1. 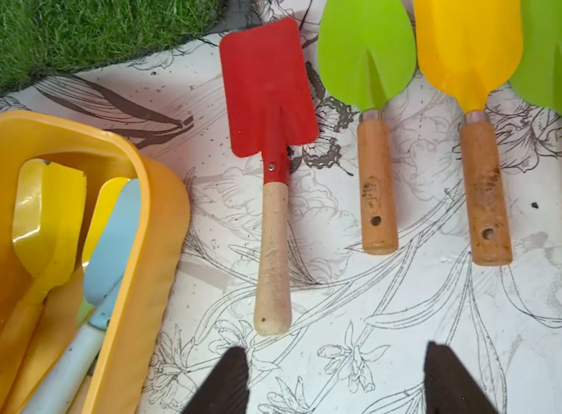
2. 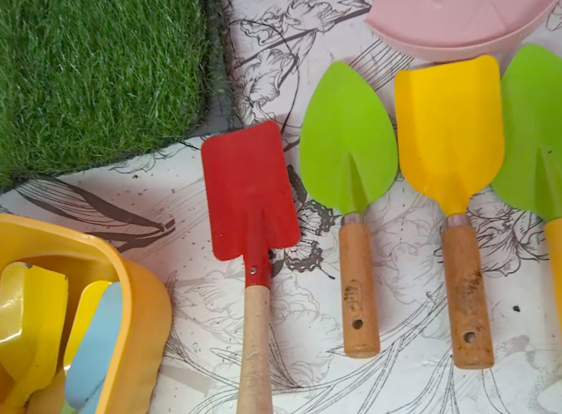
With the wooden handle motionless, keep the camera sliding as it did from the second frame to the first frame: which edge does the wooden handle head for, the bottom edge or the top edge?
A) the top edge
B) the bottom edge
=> A) the top edge
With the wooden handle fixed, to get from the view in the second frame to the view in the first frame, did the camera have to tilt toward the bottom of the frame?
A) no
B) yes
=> B) yes
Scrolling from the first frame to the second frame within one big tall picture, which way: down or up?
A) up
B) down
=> A) up
